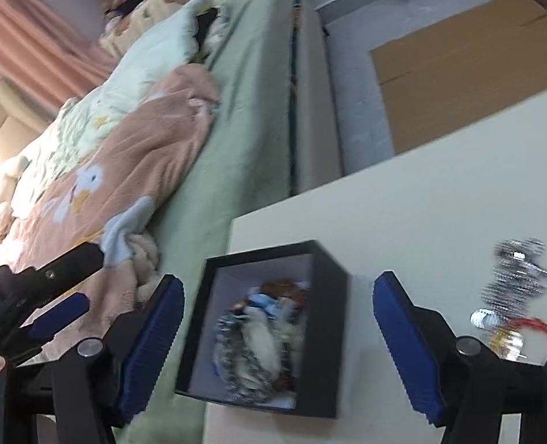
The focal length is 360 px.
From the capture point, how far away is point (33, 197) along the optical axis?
44.70 inches

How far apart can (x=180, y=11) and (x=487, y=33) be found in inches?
38.76

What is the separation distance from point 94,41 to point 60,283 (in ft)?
7.199

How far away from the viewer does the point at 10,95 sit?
1877mm

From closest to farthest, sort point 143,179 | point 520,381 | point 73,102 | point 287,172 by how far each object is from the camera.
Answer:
1. point 520,381
2. point 143,179
3. point 287,172
4. point 73,102

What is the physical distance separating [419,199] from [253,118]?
357mm

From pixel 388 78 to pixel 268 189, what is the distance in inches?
32.19

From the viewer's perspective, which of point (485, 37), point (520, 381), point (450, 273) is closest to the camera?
point (520, 381)

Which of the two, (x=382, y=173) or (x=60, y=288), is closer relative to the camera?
(x=60, y=288)

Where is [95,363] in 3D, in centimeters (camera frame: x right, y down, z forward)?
(-4.2, 3.5, 7.3)

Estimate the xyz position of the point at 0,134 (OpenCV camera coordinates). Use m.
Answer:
(-1.874, -0.540, 1.842)

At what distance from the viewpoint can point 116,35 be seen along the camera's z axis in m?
1.684

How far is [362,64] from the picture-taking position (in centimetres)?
121.2

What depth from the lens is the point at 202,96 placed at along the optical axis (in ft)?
2.005

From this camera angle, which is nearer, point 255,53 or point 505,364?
point 505,364

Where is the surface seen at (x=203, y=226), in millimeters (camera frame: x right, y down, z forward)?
(-87, 7, 441)

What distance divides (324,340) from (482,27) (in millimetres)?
1208

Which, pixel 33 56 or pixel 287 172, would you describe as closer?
pixel 287 172

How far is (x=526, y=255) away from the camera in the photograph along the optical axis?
0.637 ft

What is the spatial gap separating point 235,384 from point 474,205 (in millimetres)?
222

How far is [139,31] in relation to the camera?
1.643 metres

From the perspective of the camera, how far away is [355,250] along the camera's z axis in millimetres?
287

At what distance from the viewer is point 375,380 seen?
22.0cm
